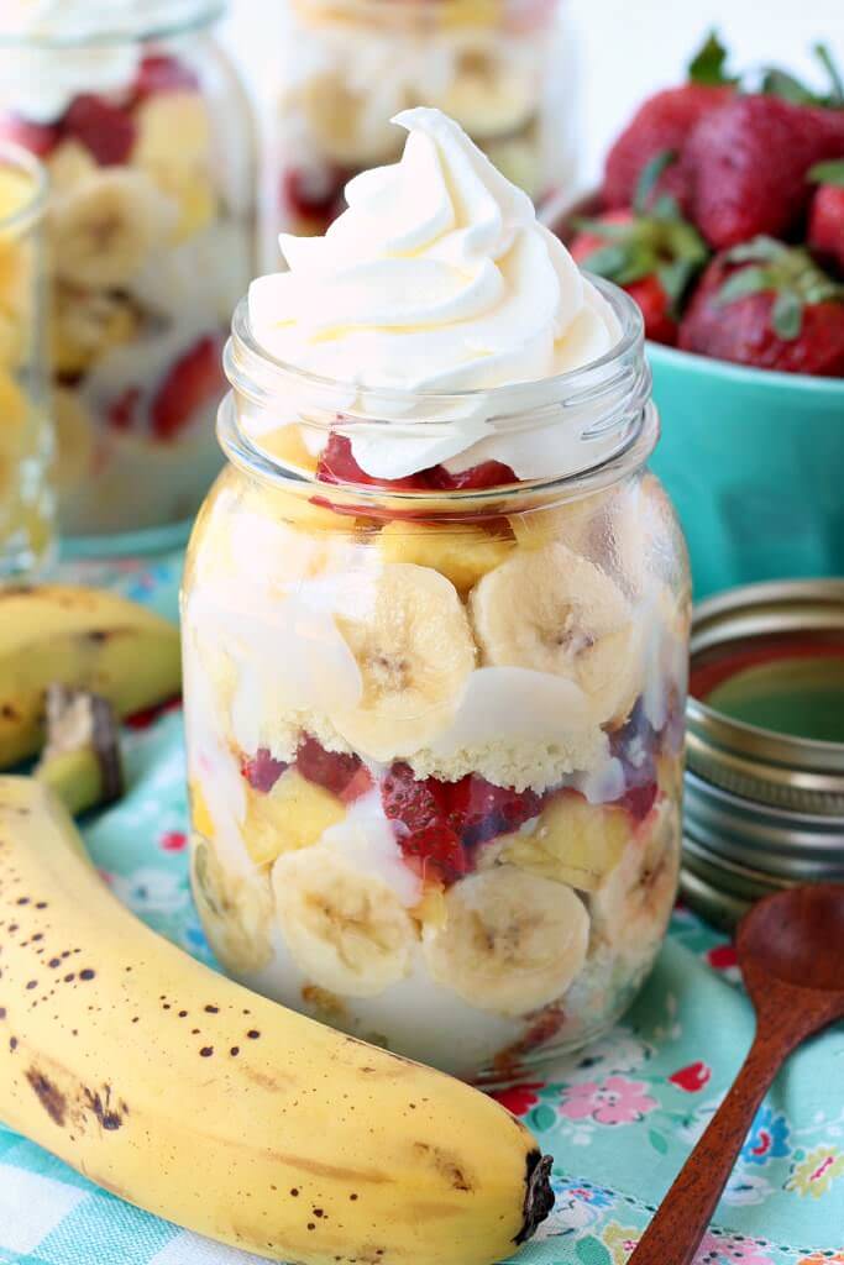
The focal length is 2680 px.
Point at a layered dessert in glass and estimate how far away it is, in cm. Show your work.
Pixel: (440, 633)
Opposite edges: (425, 109), (449, 1065)
Size in the image = sqrt((449 - 425)^2 + (1065 - 109)^2) = 956 px
Actual size ≈ 15.6 cm
Depth = focal length * actual size / size in the image = 2680 * 15.6 / 956 = 43.7 cm
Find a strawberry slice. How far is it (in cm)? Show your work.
Pixel: (423, 824)
Opposite edges: (392, 766), (454, 882)
Size in the image = sqrt((454 - 392)^2 + (882 - 766)^2) = 132 px
Actual size ≈ 2.1 cm
Depth = focal length * actual size / size in the image = 2680 * 2.1 / 132 = 42.6 cm
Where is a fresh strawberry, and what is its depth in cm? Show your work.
Pixel: (644, 251)
Opposite edges: (644, 169), (667, 341)
Size in the image = sqrt((667 - 644)^2 + (341 - 169)^2) = 174 px
Actual size ≈ 3.7 cm
Depth = focal length * actual size / size in the image = 2680 * 3.7 / 174 = 57.0 cm
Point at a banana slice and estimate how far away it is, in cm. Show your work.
Pixel: (404, 657)
Opposite edges: (388, 759), (414, 565)
Size in the image = sqrt((414 - 388)^2 + (759 - 565)^2) = 196 px
Actual size ≈ 3.1 cm
Depth = focal length * actual size / size in the image = 2680 * 3.1 / 196 = 42.4 cm
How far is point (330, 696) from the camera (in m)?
0.429
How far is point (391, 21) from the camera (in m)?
0.654
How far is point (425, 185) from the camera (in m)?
0.443
